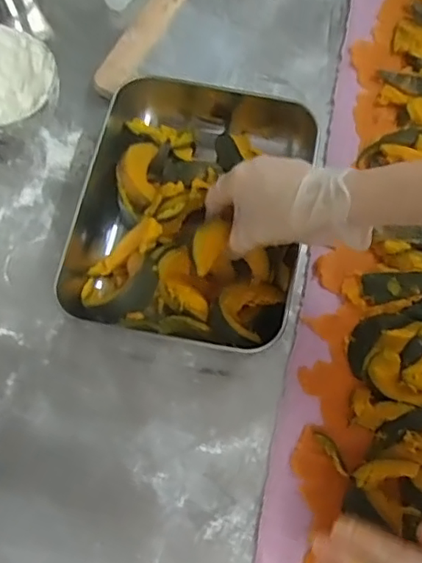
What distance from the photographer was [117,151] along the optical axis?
579mm

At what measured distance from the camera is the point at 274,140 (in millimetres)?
580

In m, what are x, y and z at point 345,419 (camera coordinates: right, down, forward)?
(0.114, 0.118, 0.475)

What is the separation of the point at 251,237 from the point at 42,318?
0.206 metres

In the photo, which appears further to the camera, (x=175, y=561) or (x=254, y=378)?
(x=254, y=378)

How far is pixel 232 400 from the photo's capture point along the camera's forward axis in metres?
0.496

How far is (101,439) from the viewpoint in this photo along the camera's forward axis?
487 millimetres

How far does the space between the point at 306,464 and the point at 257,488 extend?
0.150 ft

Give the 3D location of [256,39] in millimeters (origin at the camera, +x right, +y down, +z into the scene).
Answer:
(52, -259, 648)

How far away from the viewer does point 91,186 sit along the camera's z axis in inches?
22.08

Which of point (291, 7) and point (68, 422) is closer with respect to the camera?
point (68, 422)

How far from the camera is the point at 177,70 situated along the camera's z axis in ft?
2.072

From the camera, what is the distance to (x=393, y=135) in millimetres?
576

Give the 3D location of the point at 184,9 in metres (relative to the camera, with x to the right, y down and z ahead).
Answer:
(-0.026, -0.288, 0.651)

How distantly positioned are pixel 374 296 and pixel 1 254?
345 mm

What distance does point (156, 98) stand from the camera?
1.898 feet

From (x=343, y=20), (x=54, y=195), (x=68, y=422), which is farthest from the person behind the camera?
(x=343, y=20)

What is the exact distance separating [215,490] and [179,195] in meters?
0.263

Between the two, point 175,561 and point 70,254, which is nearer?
point 175,561

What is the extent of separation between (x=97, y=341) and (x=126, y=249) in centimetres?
8.6

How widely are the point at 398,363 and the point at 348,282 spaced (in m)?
0.089

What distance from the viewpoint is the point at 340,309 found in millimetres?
516

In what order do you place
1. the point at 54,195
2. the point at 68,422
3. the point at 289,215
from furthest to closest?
the point at 54,195 > the point at 68,422 > the point at 289,215
